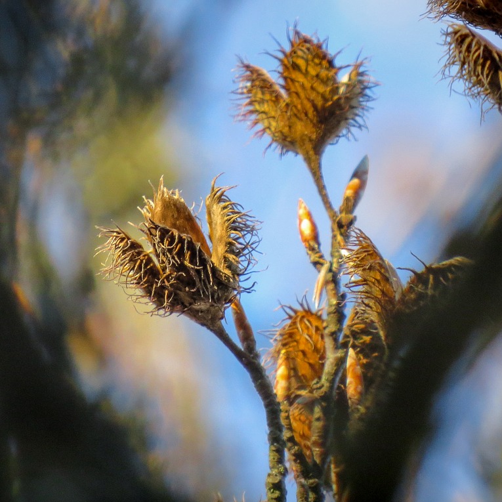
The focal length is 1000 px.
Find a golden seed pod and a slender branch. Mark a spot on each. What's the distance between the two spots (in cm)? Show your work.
Golden seed pod: pixel (183, 255), depth ≈ 22.1 cm
Slender branch: pixel (330, 327), depth ≈ 23.5 cm
Difference in the image plane ≈ 3.7 cm
Depth difference = 23.5 - 22.1 = 1.4 cm
Straight-line distance = √(difference in the image plane² + depth difference²) = √(3.7² + 1.4²) = 4.0 cm
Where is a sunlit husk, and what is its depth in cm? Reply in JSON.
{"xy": [298, 367], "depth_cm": 24.7}
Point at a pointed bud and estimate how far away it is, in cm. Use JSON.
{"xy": [355, 187], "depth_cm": 24.9}
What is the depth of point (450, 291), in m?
0.227
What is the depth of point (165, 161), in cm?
28.4
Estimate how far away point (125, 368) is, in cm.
27.1
